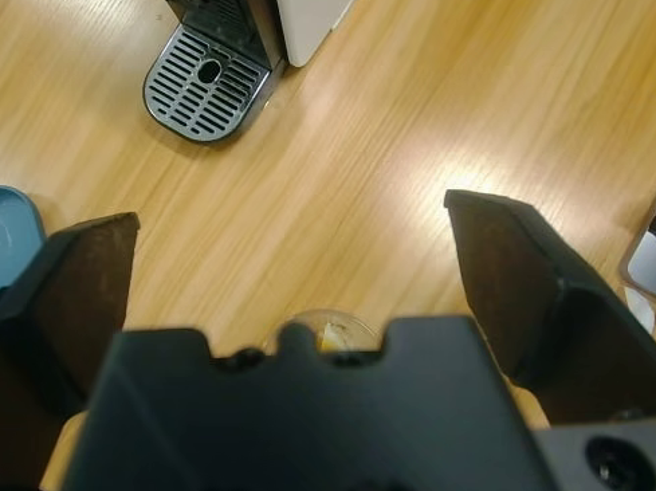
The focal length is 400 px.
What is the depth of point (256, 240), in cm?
30.2
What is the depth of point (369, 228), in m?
0.294
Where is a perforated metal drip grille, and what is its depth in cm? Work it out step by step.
Location: (201, 87)
Opposite edges: (176, 130), (224, 46)
Apparent size = √((224 - 176)² + (130 - 46)²) = 97 px
Real size ≈ 7.2 cm
Distance = focal length × real size / apparent size = 400 × 7.2 / 97 = 29.7 cm
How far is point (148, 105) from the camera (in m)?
0.297
